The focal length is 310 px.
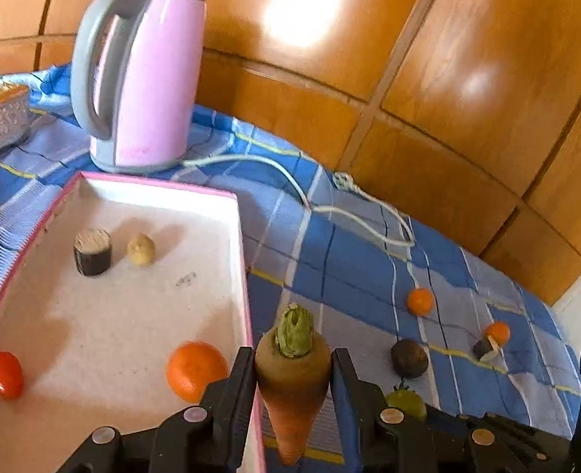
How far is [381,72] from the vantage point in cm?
45.5

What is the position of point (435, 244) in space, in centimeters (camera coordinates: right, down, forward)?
(26.3, 0.9, 51.6)

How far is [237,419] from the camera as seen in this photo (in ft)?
0.242

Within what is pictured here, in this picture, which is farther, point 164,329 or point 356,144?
point 356,144

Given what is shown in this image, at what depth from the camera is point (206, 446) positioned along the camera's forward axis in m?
0.063

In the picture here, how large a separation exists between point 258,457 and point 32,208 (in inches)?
12.90

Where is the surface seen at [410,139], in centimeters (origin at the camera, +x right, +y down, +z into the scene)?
(21.5, -18.1, 50.9)

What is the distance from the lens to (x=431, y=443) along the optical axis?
58mm

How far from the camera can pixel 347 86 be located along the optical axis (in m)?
0.477

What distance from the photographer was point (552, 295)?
0.633 m

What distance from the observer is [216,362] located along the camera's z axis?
166mm

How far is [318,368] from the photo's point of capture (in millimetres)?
101

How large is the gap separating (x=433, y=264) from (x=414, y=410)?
1.150ft

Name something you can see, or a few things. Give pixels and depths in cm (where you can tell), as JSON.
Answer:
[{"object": "pink tray", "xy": [238, 272], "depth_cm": 25.0}, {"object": "red tomato", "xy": [6, 375]}, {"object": "white cord", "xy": [337, 209]}, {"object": "orange carrot", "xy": [293, 392], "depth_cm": 9.9}, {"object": "small pale fruit", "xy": [140, 249], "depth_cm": 23.2}, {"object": "pink kettle", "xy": [138, 76], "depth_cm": 28.0}]

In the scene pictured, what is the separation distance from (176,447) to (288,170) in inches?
19.02

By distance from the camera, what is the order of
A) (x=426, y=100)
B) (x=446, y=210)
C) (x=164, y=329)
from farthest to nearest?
(x=446, y=210) → (x=426, y=100) → (x=164, y=329)

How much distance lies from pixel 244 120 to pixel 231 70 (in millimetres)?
97

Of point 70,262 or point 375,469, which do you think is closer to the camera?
point 375,469
